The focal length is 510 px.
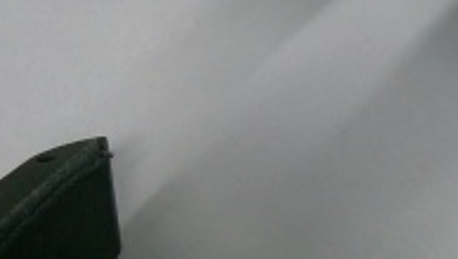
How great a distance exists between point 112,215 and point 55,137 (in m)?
0.033

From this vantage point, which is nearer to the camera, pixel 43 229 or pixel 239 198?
pixel 43 229

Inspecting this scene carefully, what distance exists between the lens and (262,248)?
101mm

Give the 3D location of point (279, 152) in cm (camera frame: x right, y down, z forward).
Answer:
(1.1, 0.5, 10.9)

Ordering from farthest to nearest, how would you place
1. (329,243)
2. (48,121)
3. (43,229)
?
(48,121) → (329,243) → (43,229)

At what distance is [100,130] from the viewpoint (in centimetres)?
11.8

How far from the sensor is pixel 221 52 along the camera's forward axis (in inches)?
4.81

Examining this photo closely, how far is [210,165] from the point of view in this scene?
0.362ft

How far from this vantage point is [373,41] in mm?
119

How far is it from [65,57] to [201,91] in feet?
0.113

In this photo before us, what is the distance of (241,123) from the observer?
0.113 meters

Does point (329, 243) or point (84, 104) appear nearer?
point (329, 243)

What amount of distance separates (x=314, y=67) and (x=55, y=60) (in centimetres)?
6.1

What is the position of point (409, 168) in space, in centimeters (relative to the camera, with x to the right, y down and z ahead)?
(3.8, 0.8, 10.4)

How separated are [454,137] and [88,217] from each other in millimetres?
75

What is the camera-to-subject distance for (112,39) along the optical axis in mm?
129

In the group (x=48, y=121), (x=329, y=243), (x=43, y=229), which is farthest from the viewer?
(x=48, y=121)

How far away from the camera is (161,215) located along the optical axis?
0.353ft

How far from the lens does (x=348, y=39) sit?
0.119 metres

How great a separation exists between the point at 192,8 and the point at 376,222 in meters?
0.069

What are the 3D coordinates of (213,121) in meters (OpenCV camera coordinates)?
(-0.003, -0.002, 0.115)

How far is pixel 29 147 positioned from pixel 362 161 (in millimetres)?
69
